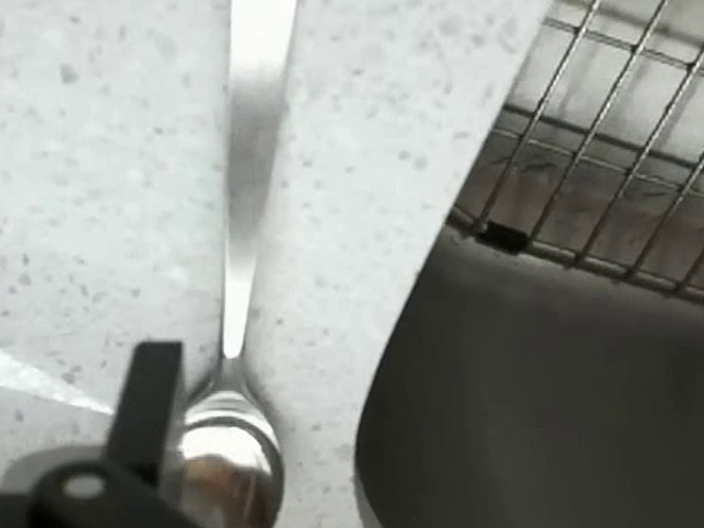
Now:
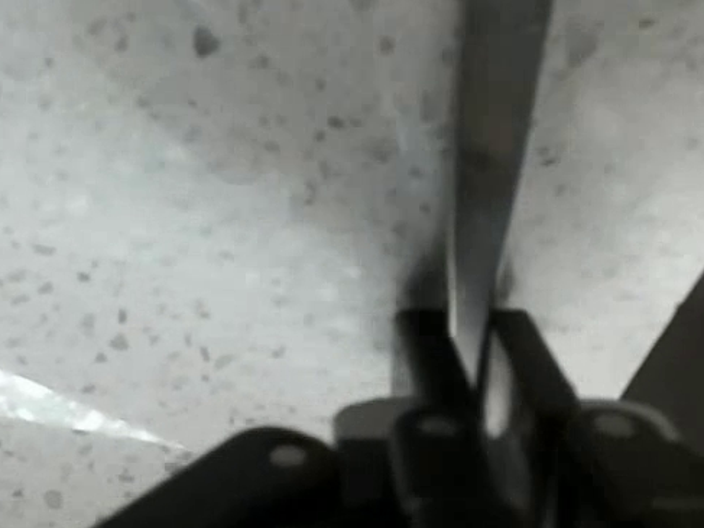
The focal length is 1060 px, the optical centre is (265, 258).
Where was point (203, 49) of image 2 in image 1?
[67, 79]
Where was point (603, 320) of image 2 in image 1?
[364, 283]
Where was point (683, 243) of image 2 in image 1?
[410, 226]
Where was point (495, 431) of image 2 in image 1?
moved
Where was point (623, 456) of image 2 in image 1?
on the gripper
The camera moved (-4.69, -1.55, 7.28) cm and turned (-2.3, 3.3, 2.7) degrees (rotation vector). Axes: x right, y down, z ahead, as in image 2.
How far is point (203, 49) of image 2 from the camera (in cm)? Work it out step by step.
Match in image 1: (67, 79)
Lens distortion: small
Corrected for the turn = (67, 79) rotated by (2.3, -3.3, -2.7) degrees = (-8, 44)
Disparity in x = -8 - 203 = -211 px
Pixels from centre = -8 - 265 = -273 px
Depth = (focal length * move right - pixels from centre * move ahead) / disparity = (1060 * (-4.69) - (-273) * 7.28) / (-211) = (-4971.4 - (-1987.44)) / (-211) = -2983.96 / (-211) = 14.1 cm
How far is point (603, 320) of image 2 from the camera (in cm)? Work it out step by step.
Match in image 1: (364, 283)
Lens distortion: small
Corrected for the turn = (364, 283) rotated by (2.3, -3.3, -2.7) degrees = (303, 237)
Disparity in x = 303 - 603 = -300 px
Pixels from centre = 303 - 265 = 38 px
Depth = (focal length * move right - pixels from centre * move ahead) / disparity = (1060 * (-4.69) - 38 * 7.28) / (-300) = (-4971.4 - 276.64) / (-300) = -5248.04 / (-300) = 17.5 cm
